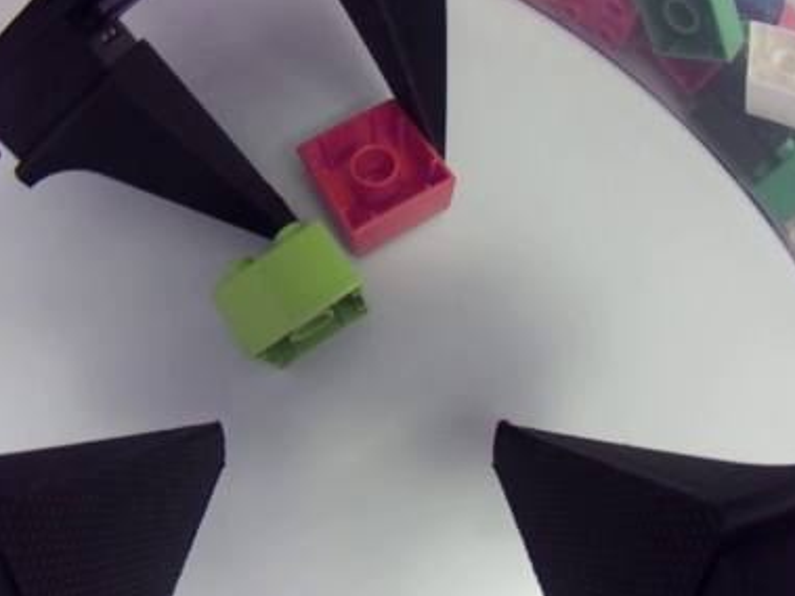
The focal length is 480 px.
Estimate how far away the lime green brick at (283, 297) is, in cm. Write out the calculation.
True span ≈ 3.2 cm
Edge pixels: (231, 332), (345, 257)
Apparent span = √((345 - 231)² + (332 - 257)²) = 136 px
Distance from the camera = focal length · true span / apparent span = 480 · 3.2 / 136 = 11.3 cm
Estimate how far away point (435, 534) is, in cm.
12.3
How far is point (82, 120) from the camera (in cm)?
7.7
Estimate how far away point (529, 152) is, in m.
0.144
